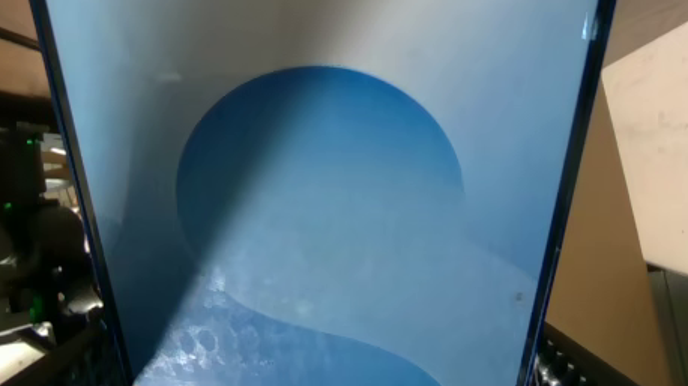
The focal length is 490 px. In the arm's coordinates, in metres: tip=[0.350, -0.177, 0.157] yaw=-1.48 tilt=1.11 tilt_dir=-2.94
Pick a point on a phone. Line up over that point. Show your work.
Phone: at (323, 62)
Spot straight below the gripper: (320, 347)
Error right in the picture: about 0.011 m
Error up in the picture: about 0.028 m
Picture right, in the arm's axes = (cos(yaw), sin(yaw)) = (cos(-1.48), sin(-1.48)) = (0.091, -0.996)
Picture up, in the arm's axes = (-sin(yaw), cos(yaw)) = (0.996, 0.091)
Move = error right * picture right + error up * picture up = 0.011 * (0.091, -0.996) + 0.028 * (0.996, 0.091) = (0.029, -0.008) m
Target = tip + move = (0.350, -0.177) + (0.029, -0.008) = (0.379, -0.185) m
Distance to move = sqrt(0.029^2 + (-0.008)^2) = 0.030 m
Lined up to begin with (within 0.02 m)? 0.030 >= 0.02, so no
